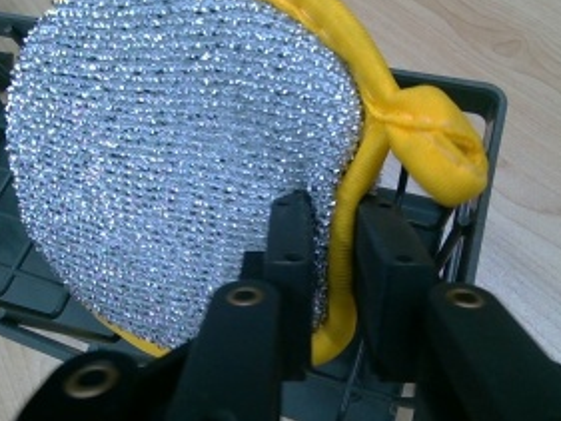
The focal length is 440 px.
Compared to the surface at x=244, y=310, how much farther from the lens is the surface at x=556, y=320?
107 mm

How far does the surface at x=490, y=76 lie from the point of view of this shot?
224 mm

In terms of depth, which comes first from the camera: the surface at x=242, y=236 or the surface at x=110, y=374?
the surface at x=110, y=374

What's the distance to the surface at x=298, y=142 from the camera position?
88 mm

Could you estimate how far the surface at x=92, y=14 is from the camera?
92 mm

